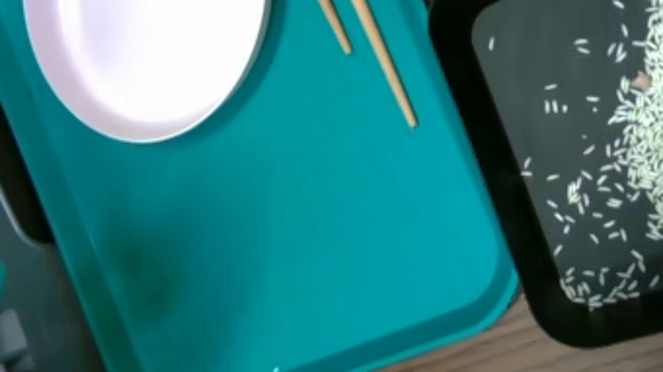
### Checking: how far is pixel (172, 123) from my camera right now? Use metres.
Depth: 0.415 metres.

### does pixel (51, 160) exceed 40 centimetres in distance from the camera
Yep

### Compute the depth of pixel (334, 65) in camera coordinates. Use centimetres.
The depth is 36.9 centimetres.

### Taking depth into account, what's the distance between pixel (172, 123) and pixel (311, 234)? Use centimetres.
It comes to 11.5 centimetres.

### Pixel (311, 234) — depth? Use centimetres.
38.4 centimetres or so.

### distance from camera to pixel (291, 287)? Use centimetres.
Around 39.4 centimetres.

